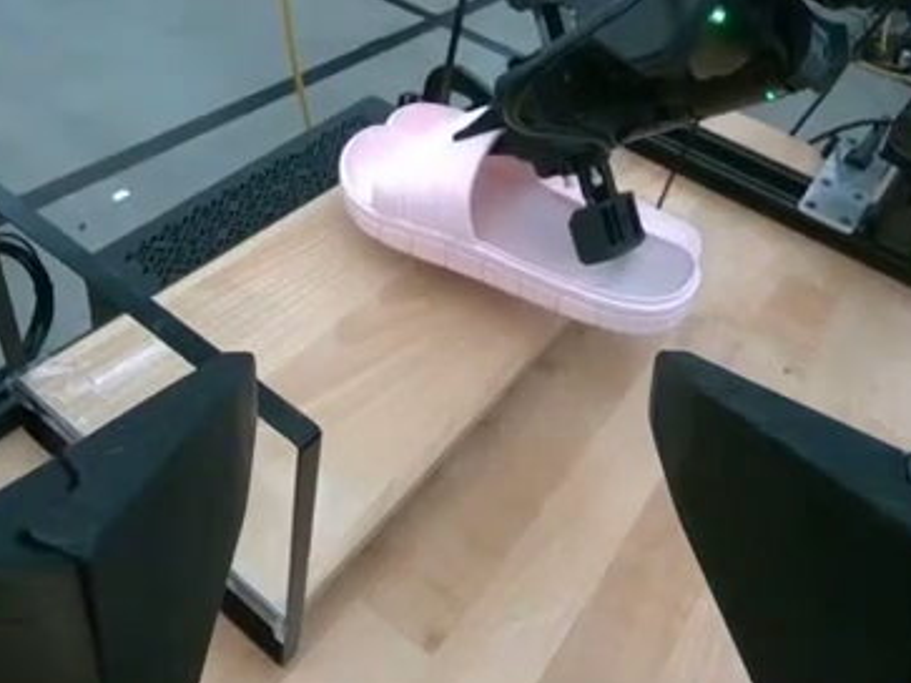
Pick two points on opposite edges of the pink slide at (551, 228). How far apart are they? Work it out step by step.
Real span ≈ 24.5 cm
Endpoints: (348, 147), (695, 286)
Span in pixels = √((695 - 348)² + (286 - 147)²) = 374 px
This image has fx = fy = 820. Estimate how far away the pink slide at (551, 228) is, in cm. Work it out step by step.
Distance from the camera = focal length · real span / span in pixels = 820 · 24.5 / 374 = 53.7 cm
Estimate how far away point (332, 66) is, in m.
2.614
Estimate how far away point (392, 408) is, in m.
0.454
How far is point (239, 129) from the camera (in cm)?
224.4
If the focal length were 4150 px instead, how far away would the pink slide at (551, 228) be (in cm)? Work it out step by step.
Distance from the camera = focal length · real span / span in pixels = 4150 · 24.5 / 374 = 271.9 cm
